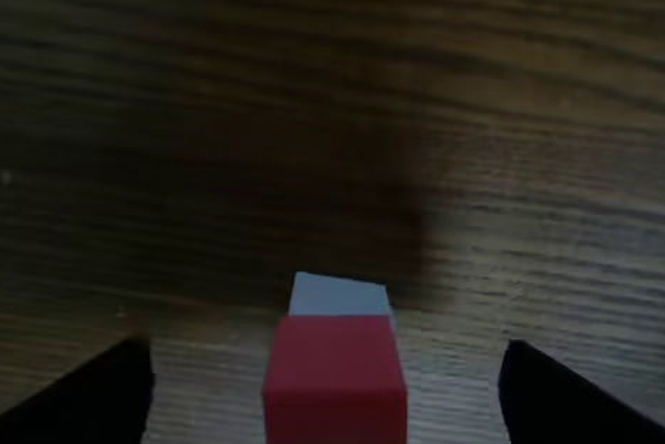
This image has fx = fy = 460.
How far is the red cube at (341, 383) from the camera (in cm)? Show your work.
Real size ~ 2.5 cm
Edges: (264, 383), (404, 383)
Size in the image = 404 - 264 = 140 px
Depth = focal length * real size / size in the image = 460 * 2.5 / 140 = 8.2 cm
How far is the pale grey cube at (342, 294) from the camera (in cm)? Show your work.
Real size ~ 2.7 cm
Edges: (291, 293), (387, 296)
Size in the image = sqrt((387 - 291)**2 + (296 - 293)**2) = 96 px
Depth = focal length * real size / size in the image = 460 * 2.7 / 96 = 12.9 cm
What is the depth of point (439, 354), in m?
0.14
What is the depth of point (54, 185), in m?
0.13
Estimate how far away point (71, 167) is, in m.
0.12
